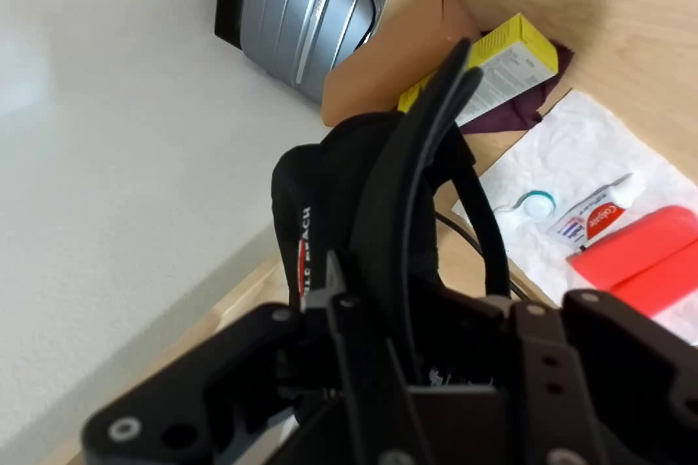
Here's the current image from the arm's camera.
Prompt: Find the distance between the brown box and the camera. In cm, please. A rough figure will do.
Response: 44 cm.

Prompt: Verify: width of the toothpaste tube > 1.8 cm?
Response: Yes.

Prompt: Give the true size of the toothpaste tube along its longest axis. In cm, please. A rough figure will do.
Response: 9 cm.

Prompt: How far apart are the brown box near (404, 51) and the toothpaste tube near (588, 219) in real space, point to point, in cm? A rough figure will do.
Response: 24 cm.

